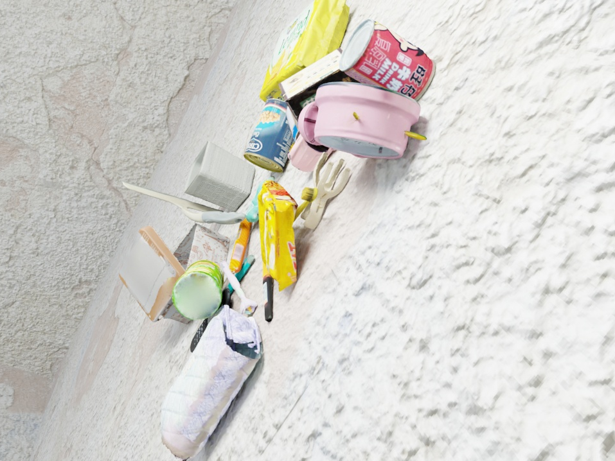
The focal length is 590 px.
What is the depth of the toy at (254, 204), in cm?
104.8
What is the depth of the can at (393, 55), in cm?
68.4
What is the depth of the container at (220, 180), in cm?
119.5
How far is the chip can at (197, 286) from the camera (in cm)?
93.5
